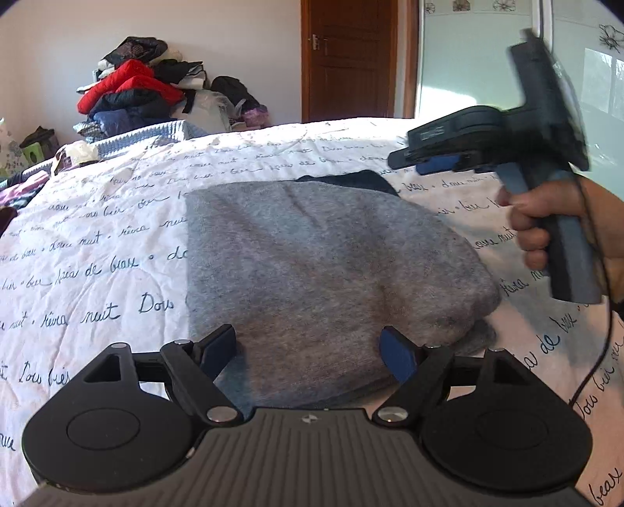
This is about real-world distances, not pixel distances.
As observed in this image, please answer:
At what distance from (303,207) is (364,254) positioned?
2.72 inches

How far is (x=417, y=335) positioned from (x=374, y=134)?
1.839 feet

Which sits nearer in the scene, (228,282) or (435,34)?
(228,282)

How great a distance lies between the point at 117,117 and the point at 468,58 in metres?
1.832

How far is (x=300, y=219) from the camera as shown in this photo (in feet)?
0.747

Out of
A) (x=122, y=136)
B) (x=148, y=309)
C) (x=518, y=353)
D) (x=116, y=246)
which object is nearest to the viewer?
(x=518, y=353)

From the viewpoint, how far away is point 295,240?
214 millimetres

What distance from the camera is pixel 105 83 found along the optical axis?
1204 millimetres

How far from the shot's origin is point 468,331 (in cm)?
17.9

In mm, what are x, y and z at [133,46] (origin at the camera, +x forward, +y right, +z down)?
(1243, -1138, -1408)

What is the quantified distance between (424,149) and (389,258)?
0.083 metres

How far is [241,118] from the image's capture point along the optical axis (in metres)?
1.935

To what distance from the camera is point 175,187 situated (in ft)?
1.291

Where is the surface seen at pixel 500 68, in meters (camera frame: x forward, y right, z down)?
(0.747, 0.747, -0.749)

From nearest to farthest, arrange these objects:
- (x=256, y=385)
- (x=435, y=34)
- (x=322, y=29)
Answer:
1. (x=256, y=385)
2. (x=435, y=34)
3. (x=322, y=29)

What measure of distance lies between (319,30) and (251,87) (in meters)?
0.768

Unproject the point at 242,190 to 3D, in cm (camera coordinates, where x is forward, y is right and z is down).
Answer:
(27.3, -6.3, -6.9)

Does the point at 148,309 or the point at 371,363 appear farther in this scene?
the point at 148,309

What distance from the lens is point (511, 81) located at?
0.725 meters

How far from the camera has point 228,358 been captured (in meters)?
0.134

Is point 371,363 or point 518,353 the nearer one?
point 371,363

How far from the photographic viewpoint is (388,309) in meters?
0.175

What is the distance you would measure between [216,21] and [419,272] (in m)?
2.520
